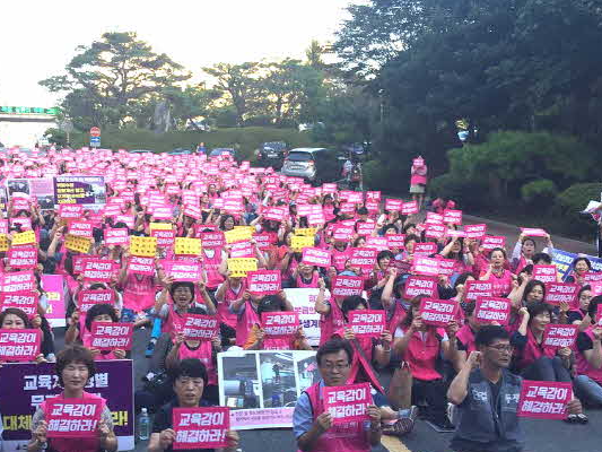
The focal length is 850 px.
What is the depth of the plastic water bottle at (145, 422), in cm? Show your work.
Edges: (145, 408), (143, 440)
Real size ~ 27.7 cm
Apparent size = sqrt((145 - 143)**2 + (440 - 408)**2) = 32 px
Depth = focal length * real size / apparent size = 850 * 27.7 / 32 = 735.8 cm
